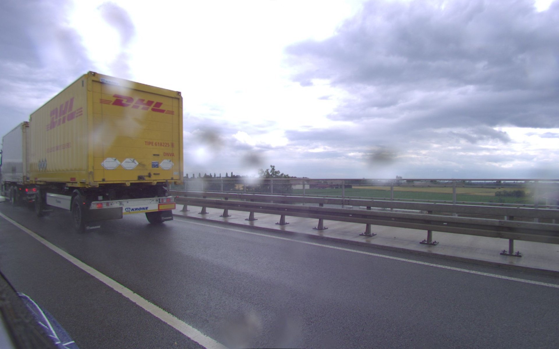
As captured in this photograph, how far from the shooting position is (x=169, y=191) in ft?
22.4

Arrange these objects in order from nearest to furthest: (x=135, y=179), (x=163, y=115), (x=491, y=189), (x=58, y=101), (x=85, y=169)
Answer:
(x=135, y=179) → (x=163, y=115) → (x=85, y=169) → (x=491, y=189) → (x=58, y=101)

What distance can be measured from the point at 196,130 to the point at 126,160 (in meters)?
1.82

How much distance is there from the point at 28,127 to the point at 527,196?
17.3 meters

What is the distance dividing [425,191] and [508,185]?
2.01 meters

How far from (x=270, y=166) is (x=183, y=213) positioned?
45.5 metres

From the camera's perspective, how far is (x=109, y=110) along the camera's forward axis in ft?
19.3

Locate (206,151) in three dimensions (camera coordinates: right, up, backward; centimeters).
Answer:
(-169, 54, -716)

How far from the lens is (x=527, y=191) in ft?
24.6

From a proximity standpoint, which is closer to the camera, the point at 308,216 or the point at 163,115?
the point at 163,115

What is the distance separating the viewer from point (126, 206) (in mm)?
6064

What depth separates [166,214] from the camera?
259 inches

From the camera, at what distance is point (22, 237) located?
745 cm

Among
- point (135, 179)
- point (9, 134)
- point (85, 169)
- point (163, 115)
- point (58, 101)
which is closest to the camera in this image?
point (135, 179)

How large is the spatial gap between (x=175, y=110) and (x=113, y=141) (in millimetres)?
1435

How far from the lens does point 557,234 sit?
455cm

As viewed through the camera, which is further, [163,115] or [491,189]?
[491,189]

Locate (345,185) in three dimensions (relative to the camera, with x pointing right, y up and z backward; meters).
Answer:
(2.64, -0.42, -10.93)

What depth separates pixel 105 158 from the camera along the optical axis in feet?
20.0

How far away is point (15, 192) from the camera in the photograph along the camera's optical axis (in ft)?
46.5

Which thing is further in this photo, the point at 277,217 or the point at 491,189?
the point at 277,217

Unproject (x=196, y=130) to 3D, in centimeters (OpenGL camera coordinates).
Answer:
(-187, 101, -693)

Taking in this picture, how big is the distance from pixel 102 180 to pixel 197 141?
217 centimetres
